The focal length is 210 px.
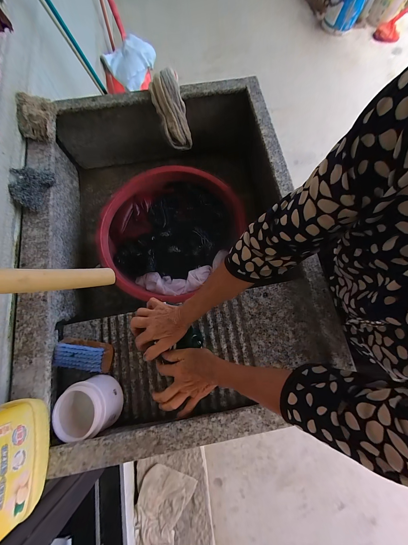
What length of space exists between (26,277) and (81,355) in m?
0.312

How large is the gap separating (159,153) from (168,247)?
1.191 feet

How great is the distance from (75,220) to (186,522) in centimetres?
116.6

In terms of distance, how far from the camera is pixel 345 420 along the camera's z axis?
0.228 metres

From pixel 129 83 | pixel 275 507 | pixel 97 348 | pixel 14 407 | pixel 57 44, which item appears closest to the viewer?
pixel 14 407

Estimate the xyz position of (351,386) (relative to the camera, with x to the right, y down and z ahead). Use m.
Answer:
(0.169, 0.131, 0.246)

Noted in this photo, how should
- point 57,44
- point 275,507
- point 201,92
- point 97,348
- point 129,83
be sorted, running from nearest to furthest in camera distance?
point 97,348 < point 201,92 < point 57,44 < point 275,507 < point 129,83

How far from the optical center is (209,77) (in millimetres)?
1847

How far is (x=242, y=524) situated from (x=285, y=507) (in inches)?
7.84

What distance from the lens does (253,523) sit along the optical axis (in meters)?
0.890

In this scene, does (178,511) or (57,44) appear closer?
(57,44)

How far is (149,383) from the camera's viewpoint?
0.440m

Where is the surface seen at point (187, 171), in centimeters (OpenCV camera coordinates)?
(-4.6, -27.9, 59.1)

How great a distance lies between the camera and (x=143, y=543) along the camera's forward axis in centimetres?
78.4

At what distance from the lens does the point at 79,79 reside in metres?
0.771

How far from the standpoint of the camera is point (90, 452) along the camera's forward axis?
0.341m

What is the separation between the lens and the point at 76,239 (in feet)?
2.075

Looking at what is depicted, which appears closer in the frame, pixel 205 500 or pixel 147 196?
pixel 147 196

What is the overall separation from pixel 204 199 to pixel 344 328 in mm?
447

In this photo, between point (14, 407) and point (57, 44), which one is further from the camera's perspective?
point (57, 44)

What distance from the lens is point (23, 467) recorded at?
0.928 ft

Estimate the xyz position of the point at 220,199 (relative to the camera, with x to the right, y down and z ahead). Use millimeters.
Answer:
(44, -200, 584)

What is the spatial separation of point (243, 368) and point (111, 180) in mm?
701
